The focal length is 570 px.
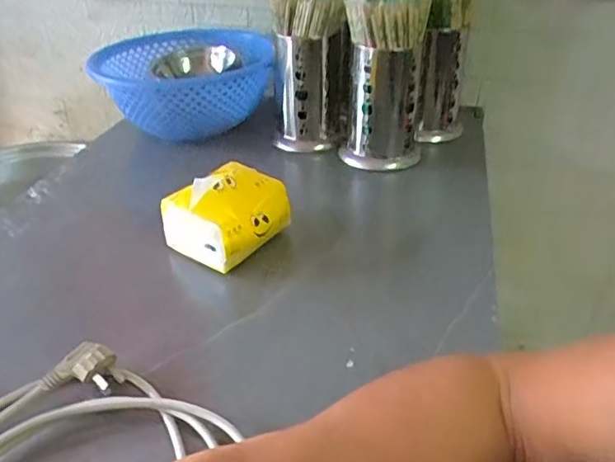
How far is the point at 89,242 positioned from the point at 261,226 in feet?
0.72

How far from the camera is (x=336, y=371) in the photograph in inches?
18.94

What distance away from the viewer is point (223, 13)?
0.96 meters

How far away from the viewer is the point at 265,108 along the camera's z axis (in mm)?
852

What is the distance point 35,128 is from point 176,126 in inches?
19.26

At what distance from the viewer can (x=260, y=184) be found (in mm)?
609

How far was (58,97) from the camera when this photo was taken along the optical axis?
3.637ft

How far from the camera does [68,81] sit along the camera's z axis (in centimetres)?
108.1

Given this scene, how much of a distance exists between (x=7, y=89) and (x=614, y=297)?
1288 mm

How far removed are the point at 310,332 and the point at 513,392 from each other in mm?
219

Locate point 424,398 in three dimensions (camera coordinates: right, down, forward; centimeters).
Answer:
(6.7, 9.6, 32.5)

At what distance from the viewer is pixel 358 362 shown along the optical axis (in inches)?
19.22

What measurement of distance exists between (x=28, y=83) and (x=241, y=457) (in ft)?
3.43

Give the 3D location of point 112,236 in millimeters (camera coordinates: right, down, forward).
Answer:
(-230, 6, 669)

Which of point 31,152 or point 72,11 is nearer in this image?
point 72,11

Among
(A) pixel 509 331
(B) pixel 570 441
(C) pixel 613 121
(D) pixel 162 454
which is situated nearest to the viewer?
(B) pixel 570 441

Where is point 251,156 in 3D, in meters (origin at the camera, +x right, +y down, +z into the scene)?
(-0.088, -0.117, 0.888)

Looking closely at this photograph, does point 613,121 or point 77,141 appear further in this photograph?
point 77,141

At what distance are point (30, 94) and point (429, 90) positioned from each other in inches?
30.87

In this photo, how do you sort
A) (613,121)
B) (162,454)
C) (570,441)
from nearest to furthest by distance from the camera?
(570,441) < (162,454) < (613,121)

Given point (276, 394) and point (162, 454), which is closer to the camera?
point (162, 454)

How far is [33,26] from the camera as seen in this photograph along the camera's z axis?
3.378 ft

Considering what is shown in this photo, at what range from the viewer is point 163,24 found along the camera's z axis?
99.7 cm
